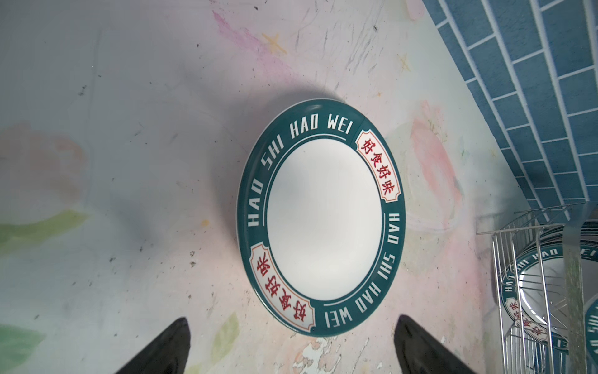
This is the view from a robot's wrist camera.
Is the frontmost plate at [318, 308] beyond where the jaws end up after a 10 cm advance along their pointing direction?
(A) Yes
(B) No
(B) No
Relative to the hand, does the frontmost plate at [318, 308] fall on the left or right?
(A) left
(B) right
(B) right
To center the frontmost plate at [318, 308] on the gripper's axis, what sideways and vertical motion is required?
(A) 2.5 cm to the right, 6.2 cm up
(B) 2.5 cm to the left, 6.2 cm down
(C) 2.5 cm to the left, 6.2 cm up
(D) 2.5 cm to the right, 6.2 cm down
(D) 2.5 cm to the right, 6.2 cm down
